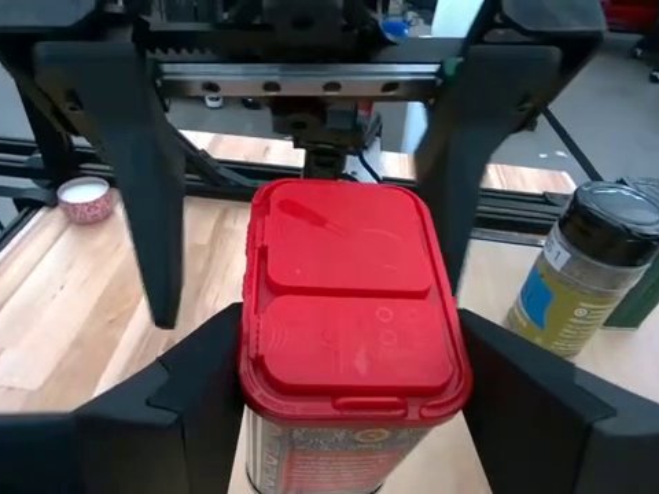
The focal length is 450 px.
Question: the depth at point (589, 36)? Round it. Answer in a sentence.
Answer: It's roughly 0.13 m from the lens.

Question: So how far away from us is point (118, 87) in this picture? Round it. Tell me briefly.
Answer: 0.12 m from the camera.

Question: Would you say point (228, 65) or point (135, 93) is farther from the camera? Tell me briefly.
Answer: Point (228, 65), I'd say.

Question: Please report the distance between the lens and point (512, 408). Round it. Answer in a sentence.
Answer: It's roughly 0.08 m from the lens.

